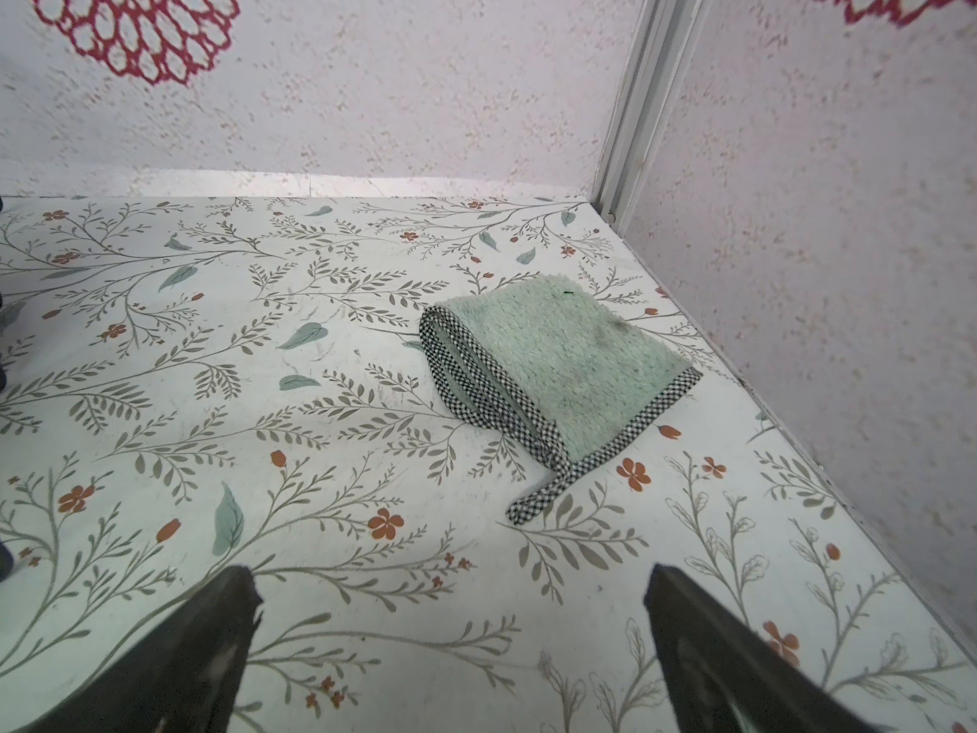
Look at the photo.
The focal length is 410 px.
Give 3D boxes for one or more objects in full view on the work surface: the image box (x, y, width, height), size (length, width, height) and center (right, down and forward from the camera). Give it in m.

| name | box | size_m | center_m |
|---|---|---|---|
| green cloth | [421, 277, 280, 204] | [0.123, 0.122, 0.025] | [0.036, -0.003, 0.252] |

